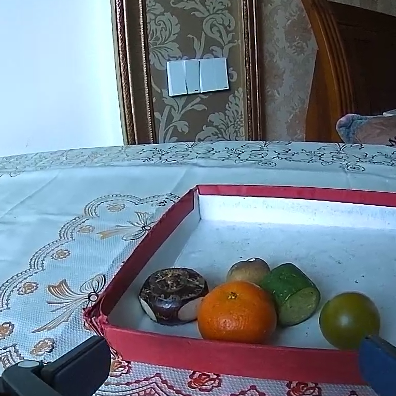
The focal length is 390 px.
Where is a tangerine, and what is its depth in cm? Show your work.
Pixel: (237, 311)
Edges: (198, 308), (276, 314)
Size in the image = √((276 − 198)² + (314 − 308)²) = 78 px
Real size ≈ 4.3 cm
Distance from the camera = focal length × real size / size in the image = 390 × 4.3 / 78 = 21.5 cm
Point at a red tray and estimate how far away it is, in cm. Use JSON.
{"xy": [157, 242], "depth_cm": 28.5}
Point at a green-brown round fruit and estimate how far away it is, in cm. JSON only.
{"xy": [349, 319], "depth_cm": 19.9}
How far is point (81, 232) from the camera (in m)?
0.361
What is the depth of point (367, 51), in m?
1.186
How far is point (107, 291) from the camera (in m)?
0.218
